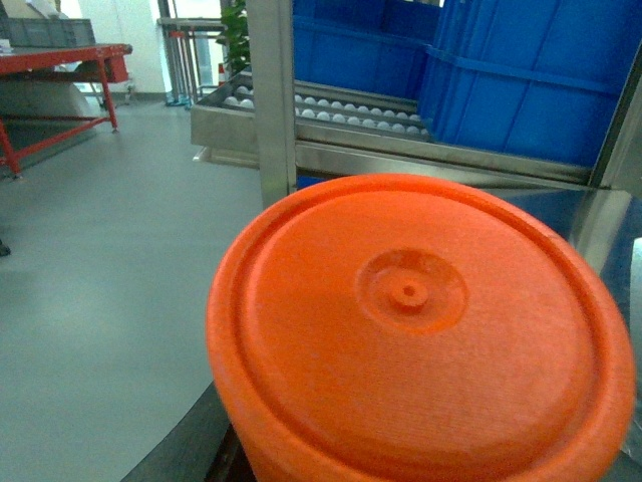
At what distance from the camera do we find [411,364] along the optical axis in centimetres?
6.3

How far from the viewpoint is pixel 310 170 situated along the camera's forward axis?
755mm

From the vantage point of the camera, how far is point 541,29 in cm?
70.5

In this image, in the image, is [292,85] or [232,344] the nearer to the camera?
[232,344]

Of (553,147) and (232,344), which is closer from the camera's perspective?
(232,344)

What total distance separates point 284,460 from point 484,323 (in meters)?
0.037

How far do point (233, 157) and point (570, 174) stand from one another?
2.172 ft

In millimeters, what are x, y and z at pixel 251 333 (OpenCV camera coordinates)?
(-12, 14, 65)

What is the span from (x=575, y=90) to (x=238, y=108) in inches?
26.75

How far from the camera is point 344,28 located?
3.280 feet

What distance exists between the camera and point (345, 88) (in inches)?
45.57

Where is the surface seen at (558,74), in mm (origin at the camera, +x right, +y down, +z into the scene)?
(424, -321, 735)

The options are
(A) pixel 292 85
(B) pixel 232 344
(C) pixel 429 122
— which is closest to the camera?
(B) pixel 232 344

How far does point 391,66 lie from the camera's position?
1.176 m

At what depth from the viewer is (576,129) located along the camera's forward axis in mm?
782

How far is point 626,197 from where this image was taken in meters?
0.725

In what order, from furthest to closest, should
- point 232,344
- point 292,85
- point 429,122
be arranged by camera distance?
1. point 429,122
2. point 292,85
3. point 232,344

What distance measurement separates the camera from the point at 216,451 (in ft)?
0.219

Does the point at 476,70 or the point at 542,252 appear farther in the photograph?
the point at 476,70

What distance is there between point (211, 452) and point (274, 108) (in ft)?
2.198

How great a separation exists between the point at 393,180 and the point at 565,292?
0.114ft

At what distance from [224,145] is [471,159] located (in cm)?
47.2

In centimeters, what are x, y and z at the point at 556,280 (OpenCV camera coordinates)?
(3.8, 0.5, 6.7)
